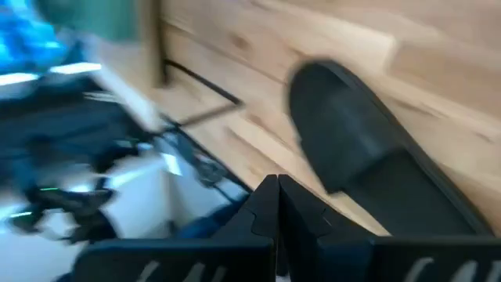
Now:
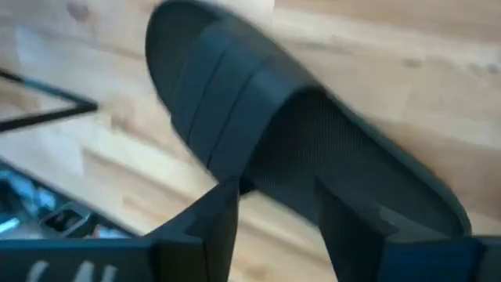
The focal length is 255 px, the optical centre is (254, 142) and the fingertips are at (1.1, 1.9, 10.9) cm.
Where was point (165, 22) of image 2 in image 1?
[306, 78]
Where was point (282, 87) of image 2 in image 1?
[378, 148]
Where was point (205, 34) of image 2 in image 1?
[334, 101]
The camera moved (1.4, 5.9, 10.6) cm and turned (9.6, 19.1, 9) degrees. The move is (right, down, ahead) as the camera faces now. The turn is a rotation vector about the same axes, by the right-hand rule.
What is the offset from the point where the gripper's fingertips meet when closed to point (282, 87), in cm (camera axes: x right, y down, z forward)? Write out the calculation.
Match in image 1: (378, 148)
Lens distortion: small
With the camera's turn undone = (378, 148) rotated by (-9.6, -19.1, -9) degrees = (288, 177)
Shift in y = 177 − 87 = 90 px
Pixels from centre = 177 − 142 = 35 px
Depth = (focal length × move down − pixels from centre × move ahead) / shift = (255 × 5.9 − 35 × 10.6) / 90 = (1504.5 − 371) / 90 = 1133.5 / 90 = 12.6 cm
Right of the camera = (x − centre x) × depth / focal length = (282 − 254) × 12.6 / 255 = 1.4 cm
Down from the camera = (y − centre y) × depth / focal length = (87 − 142) × 12.6 / 255 = -2.7 cm
Offset = (right, down, depth) − fingertips = (1.4, -2.7, 12.6) − (1.1, 1.9, 10.9) = (0.3, -4.6, 1.7) cm
Between the fingers? no
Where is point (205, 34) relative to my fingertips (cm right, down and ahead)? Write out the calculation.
Match in image 1: (334, 101)
Lens distortion: small
With the camera's turn undone = (334, 101) rotated by (-9.6, -19.1, -9) degrees = (243, 140)
Shift in y = 140 − 34 = 106 px
Pixels from centre = 140 − 142 = -2 px
Depth = (focal length × move down − pixels from centre × move ahead) / shift = (255 × 5.9 − (-2) × 10.6) / 106 = (1504.5 − (-21.2)) / 106 = 1525.7 / 106 = 14.4 cm
Right of the camera = (x − centre x) × depth / focal length = (205 − 254) × 14.4 / 255 = -2.8 cm
Down from the camera = (y − centre y) × depth / focal length = (34 − 142) × 14.4 / 255 = -6.1 cm
Offset = (right, down, depth) − fingertips = (-2.8, -6.1, 14.4) − (1.1, 1.9, 10.9) = (-3.9, -8.0, 3.5) cm
Between the fingers? no
